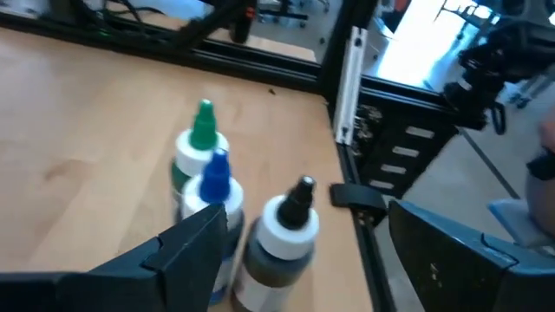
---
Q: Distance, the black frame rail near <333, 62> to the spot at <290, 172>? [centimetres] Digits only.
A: 19.0
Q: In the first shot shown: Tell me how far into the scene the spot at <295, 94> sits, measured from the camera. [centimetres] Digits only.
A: 43.6
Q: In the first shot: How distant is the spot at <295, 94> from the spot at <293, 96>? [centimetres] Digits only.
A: 0.8
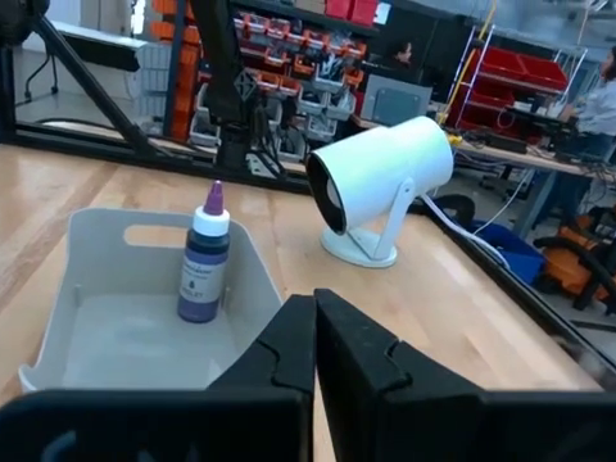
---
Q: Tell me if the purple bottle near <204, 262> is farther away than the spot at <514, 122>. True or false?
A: False
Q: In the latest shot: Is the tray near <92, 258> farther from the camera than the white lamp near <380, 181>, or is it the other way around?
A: white lamp
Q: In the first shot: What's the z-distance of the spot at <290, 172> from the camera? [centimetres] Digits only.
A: 30.3
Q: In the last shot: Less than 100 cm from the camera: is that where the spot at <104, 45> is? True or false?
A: False
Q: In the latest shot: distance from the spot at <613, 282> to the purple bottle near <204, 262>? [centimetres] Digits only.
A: 275.3
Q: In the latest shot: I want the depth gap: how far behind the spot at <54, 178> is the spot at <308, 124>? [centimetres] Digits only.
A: 164.9
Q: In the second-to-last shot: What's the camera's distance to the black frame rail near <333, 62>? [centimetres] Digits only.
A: 39.8
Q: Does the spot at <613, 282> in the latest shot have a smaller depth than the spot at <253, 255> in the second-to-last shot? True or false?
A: False
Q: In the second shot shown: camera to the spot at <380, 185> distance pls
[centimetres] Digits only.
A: 47.1
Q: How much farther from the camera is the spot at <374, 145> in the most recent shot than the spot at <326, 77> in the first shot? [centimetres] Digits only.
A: 6.3
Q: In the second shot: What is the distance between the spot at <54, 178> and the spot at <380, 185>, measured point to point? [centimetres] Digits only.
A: 42.5
